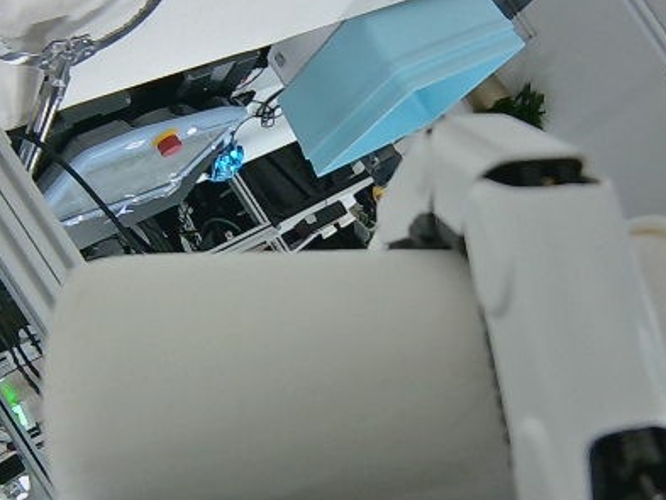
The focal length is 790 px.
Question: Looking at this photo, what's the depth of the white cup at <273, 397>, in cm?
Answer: It's about 10 centimeters away.

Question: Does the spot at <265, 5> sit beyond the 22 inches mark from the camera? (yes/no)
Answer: Yes.

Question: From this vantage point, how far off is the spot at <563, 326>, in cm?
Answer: 9 centimeters from the camera.

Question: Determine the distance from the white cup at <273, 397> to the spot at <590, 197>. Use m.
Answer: Around 0.05 meters.

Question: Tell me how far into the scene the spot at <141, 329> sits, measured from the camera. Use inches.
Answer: About 4 inches from the camera.

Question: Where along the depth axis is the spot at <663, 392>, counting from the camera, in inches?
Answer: Around 3 inches.

